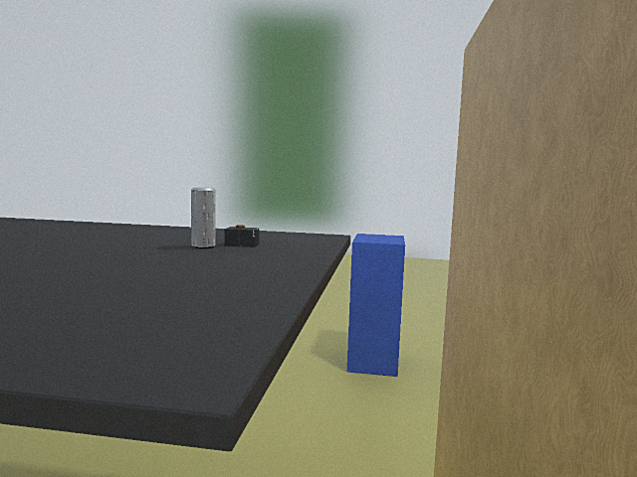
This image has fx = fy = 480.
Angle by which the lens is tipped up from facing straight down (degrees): 82°
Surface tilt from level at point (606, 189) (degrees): 90°
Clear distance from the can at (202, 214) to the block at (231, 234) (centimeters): 2.2 cm
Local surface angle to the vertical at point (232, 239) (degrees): 0°
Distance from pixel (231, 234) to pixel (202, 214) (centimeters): 8.8 cm
